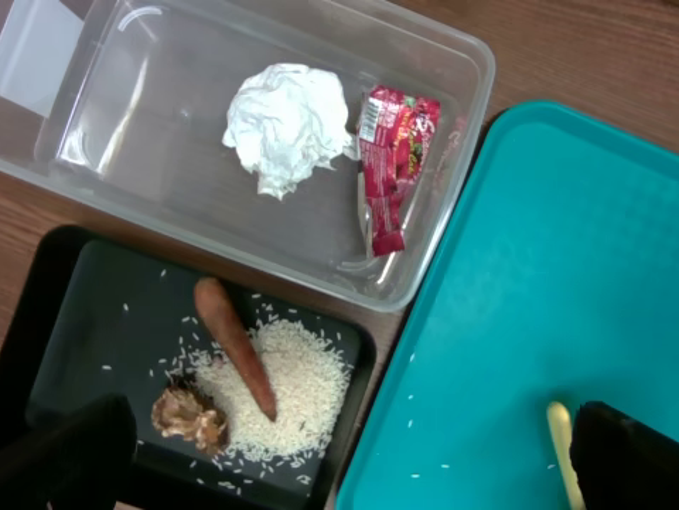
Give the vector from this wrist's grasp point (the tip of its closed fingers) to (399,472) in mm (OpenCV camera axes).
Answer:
(48, 150, 290)

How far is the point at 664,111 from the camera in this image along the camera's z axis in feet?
1.290

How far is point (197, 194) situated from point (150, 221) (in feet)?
0.292

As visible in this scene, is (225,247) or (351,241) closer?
(225,247)

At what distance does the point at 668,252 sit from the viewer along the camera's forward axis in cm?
38.8

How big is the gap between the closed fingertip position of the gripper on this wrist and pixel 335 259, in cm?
29.4

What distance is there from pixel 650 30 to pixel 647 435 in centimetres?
45.4

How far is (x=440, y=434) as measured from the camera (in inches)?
15.20

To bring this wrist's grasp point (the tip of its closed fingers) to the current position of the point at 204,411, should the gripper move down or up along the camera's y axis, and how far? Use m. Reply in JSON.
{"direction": "down", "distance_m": 0.089}

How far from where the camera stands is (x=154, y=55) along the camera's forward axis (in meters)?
0.391

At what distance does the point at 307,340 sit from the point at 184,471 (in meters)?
0.149

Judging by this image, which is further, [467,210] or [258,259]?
[467,210]

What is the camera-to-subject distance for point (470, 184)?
1.263 ft

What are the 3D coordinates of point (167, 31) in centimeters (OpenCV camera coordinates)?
(-14.5, -18.8, 39.1)

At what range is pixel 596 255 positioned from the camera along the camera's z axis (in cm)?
38.9

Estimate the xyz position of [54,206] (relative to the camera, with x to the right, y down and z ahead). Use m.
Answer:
(-0.239, -0.041, 0.392)

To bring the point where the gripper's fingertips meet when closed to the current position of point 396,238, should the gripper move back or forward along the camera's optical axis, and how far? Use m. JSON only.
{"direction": "forward", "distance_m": 0.244}

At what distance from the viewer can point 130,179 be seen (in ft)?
1.281

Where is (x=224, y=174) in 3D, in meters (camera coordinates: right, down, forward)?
(-0.096, -0.067, 0.389)

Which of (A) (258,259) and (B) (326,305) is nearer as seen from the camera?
(A) (258,259)

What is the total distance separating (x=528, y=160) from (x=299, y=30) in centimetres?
22.3

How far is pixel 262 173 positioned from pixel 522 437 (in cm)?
31.0

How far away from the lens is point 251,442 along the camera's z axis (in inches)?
15.08

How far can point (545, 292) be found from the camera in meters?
0.389

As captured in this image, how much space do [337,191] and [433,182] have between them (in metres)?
0.080
